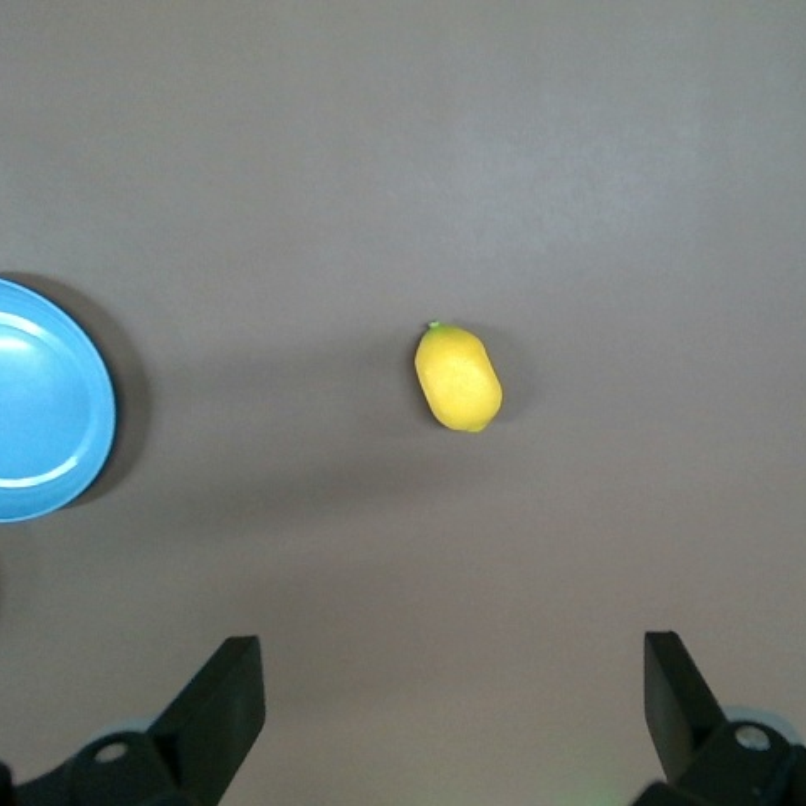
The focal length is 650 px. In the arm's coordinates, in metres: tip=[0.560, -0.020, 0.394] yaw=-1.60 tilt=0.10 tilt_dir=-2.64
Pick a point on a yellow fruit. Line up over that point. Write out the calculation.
Yellow fruit: at (457, 378)
Where the gripper would land: (456, 397)
Offset right in the image ≈ 0.001 m
Offset up in the image ≈ 0.014 m
Image right, in the arm's axes = (cos(yaw), sin(yaw)) = (cos(-1.60), sin(-1.60)) = (-0.029, -1.000)
Image up, in the arm's axes = (-sin(yaw), cos(yaw)) = (1.000, -0.029)
Move = offset right · image right + offset up · image up = 0.001 · (-0.029, -1.000) + 0.014 · (1.000, -0.029) = (0.014, -0.001) m
New position = tip + move = (0.560, -0.020) + (0.014, -0.001) = (0.574, -0.021) m
Length of the move = √(0.014² + (-0.001)²) = 0.014 m
Already lined up (within 0.02 m)? 0.014 < 0.02, so yes
